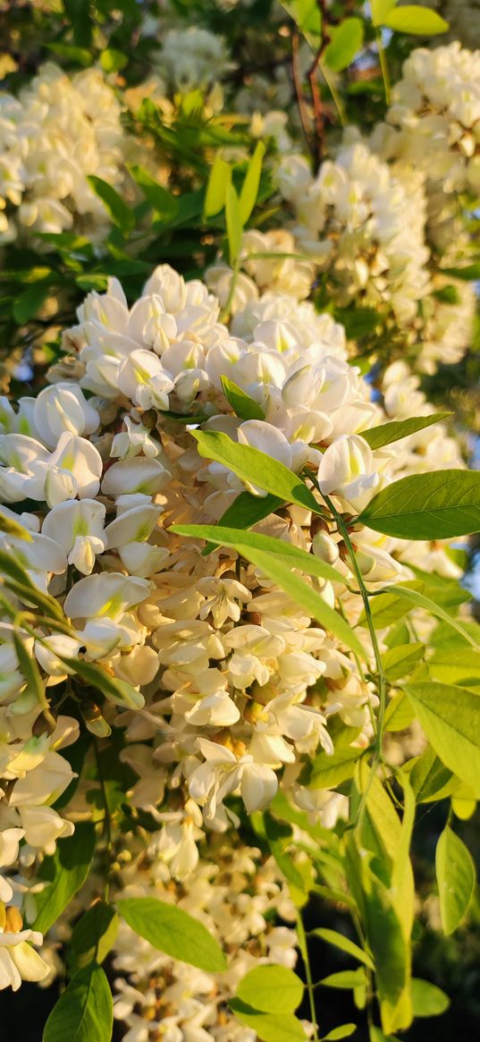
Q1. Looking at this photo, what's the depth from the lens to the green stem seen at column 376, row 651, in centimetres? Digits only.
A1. 22.2

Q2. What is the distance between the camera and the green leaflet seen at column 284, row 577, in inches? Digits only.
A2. 7.9

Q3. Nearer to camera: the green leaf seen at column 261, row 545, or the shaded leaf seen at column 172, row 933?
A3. green leaf

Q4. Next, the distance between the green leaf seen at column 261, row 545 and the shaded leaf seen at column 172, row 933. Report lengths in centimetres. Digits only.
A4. 9.8

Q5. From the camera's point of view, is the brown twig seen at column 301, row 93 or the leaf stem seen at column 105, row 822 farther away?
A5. brown twig

